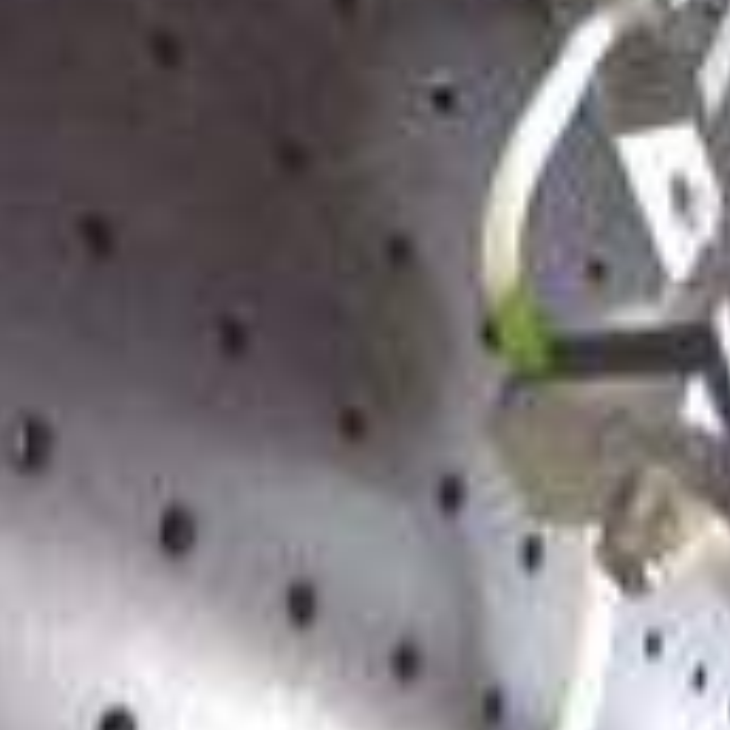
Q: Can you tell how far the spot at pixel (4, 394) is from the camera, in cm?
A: It's roughly 11.4 cm from the lens.
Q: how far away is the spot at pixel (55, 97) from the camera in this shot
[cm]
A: 11.8 cm or so.
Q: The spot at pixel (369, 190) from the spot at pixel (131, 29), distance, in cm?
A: The distance is about 4.6 cm.
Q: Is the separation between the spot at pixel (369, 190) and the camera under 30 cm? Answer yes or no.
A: yes
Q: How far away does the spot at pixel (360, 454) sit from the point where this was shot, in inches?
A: The spot at pixel (360, 454) sits about 5.9 in away.
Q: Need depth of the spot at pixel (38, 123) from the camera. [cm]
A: That's 11.7 cm.
